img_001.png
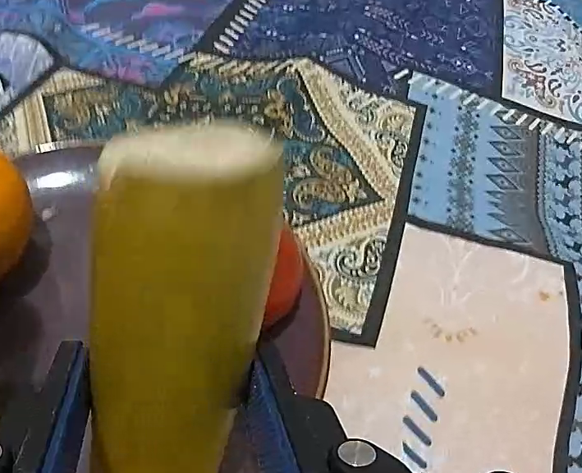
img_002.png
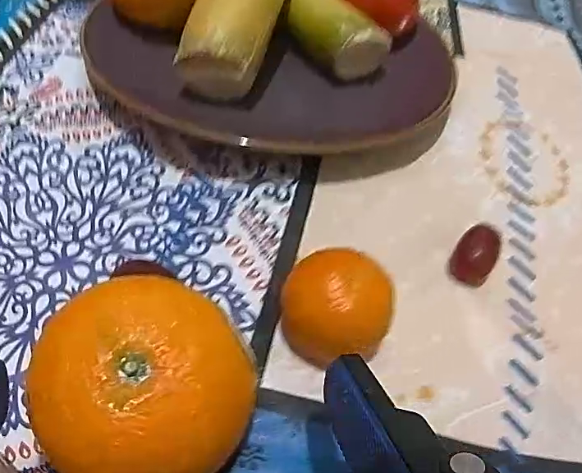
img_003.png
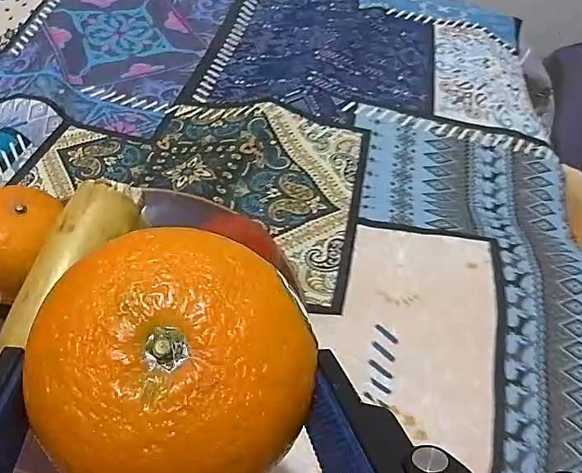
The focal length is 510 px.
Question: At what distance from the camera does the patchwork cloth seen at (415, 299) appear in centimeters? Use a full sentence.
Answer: Looking through the camera, the patchwork cloth seen at (415, 299) is about 28.1 centimetres away.

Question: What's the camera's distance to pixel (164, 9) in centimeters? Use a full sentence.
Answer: From the viewpoint of this photo, pixel (164, 9) is 49.6 centimetres away.

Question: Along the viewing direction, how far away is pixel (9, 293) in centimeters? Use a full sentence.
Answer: From where the picture was taken, pixel (9, 293) is about 22.0 centimetres away.

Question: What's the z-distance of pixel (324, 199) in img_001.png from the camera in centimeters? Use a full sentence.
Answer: Pixel (324, 199) in img_001.png has a depth from the camera of 25.8 centimetres.

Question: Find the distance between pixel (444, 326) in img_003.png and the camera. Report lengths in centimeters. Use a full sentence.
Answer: In camera coordinates, pixel (444, 326) in img_003.png has a depth of 26.8 centimetres.

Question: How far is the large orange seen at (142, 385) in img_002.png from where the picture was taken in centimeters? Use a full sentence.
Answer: Looking through the camera, the large orange seen at (142, 385) in img_002.png is about 11.2 centimetres away.

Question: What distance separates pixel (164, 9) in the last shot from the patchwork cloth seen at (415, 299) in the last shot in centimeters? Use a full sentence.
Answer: Pixel (164, 9) in the last shot and the patchwork cloth seen at (415, 299) in the last shot are 40.4 centimetres apart.

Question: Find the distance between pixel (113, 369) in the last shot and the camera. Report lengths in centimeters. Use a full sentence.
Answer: The camera sees pixel (113, 369) in the last shot at a depth of 8.3 centimetres.

